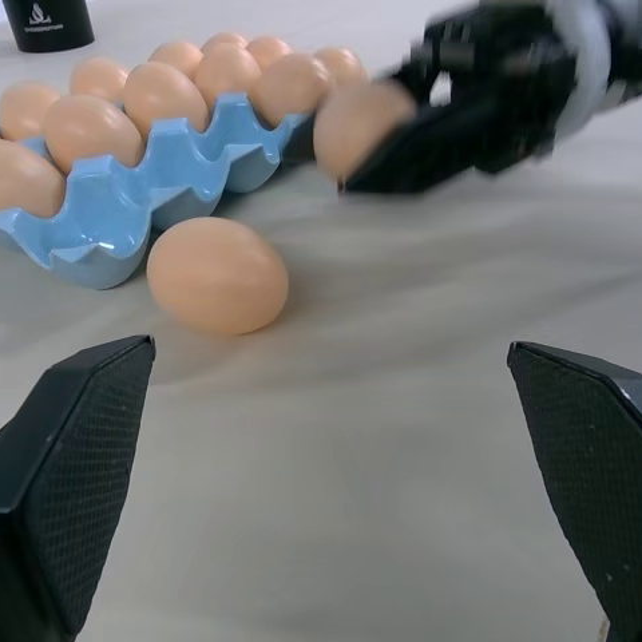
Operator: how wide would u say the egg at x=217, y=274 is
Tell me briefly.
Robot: Best guess: 4.8 centimetres.
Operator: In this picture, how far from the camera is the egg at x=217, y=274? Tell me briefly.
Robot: Estimated at 17.4 centimetres.
